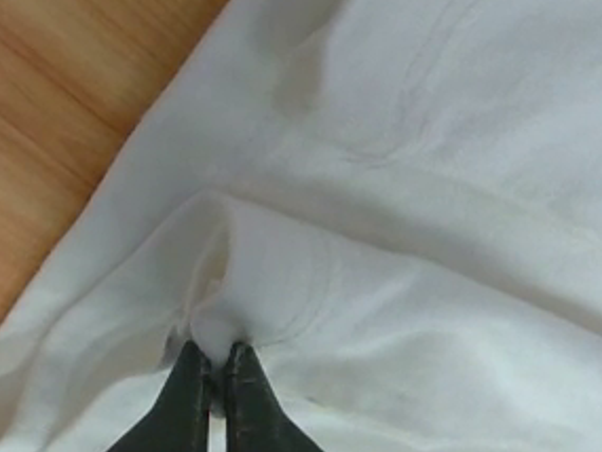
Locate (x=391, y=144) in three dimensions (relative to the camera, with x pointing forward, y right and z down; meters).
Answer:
(0.127, 0.013, -0.012)

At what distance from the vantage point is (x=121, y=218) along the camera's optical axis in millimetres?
130

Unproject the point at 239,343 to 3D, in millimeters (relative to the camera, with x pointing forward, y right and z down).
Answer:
(141, -11, 20)

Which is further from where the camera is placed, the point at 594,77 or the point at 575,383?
the point at 575,383

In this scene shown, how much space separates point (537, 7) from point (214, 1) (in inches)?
1.72

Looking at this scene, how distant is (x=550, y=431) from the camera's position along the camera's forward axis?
0.603 feet

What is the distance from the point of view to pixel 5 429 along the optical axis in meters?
0.155

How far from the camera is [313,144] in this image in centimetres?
12.6

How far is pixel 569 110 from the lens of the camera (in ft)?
0.422

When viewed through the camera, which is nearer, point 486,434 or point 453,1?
point 453,1

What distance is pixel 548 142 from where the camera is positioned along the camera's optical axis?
0.132 meters

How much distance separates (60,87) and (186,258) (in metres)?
0.035

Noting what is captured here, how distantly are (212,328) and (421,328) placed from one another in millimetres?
39

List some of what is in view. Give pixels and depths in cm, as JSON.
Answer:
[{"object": "hem", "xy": [216, 353], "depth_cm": 14.0}]

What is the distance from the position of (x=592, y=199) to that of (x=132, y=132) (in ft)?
0.253

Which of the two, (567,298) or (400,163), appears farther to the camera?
(567,298)

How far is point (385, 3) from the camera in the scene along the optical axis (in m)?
0.110

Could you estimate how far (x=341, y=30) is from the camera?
11.2 cm
